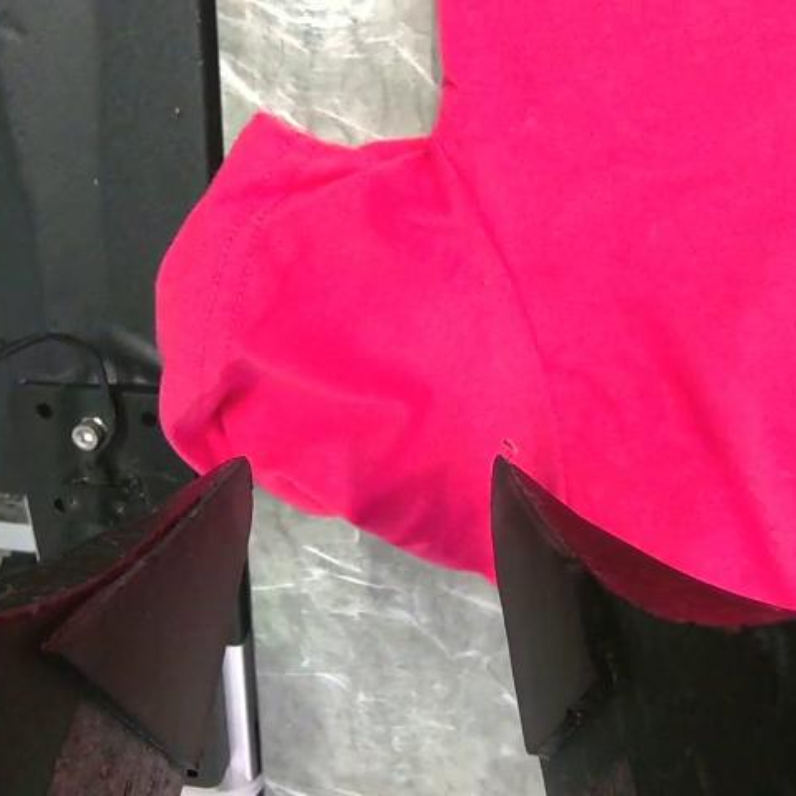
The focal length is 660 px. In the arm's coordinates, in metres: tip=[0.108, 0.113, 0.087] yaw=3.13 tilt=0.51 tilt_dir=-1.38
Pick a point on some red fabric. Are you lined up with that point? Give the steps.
Red fabric: pixel (630, 274)
Where the gripper would land: (401, 374)
Offset right in the picture ≈ 0.070 m
Offset up in the picture ≈ 0.033 m
Picture right, in the arm's axes = (cos(yaw), sin(yaw)) = (cos(3.13), sin(3.13)) = (-1.000, 0.012)
Picture up, in the arm's axes = (-sin(yaw), cos(yaw)) = (-0.012, -1.000)
Move = offset right × picture right + offset up × picture up = 0.070 × (-1.000, 0.012) + 0.033 × (-0.012, -1.000) = (-0.070, -0.032) m
Target = tip + move = (0.108, 0.113) + (-0.070, -0.032) = (0.038, 0.081) m
Length of the move = √((-0.070)² + (-0.032)²) = 0.077 m
Lined up (within 0.02 m)? 0.077 ≥ 0.02, so no
